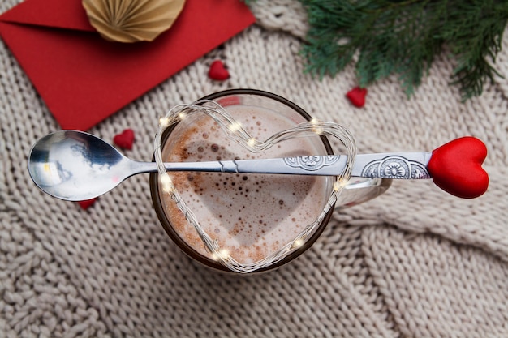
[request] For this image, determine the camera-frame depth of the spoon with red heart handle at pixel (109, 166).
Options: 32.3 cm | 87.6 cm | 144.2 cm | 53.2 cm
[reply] 32.3 cm
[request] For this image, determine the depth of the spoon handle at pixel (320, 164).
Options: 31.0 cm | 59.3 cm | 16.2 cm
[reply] 31.0 cm
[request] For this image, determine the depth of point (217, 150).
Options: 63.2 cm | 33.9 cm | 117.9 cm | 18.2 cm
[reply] 33.9 cm
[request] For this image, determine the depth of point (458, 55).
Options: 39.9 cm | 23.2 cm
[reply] 39.9 cm
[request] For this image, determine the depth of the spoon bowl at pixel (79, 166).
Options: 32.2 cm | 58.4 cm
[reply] 32.2 cm
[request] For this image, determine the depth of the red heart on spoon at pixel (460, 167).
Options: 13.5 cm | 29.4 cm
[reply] 29.4 cm
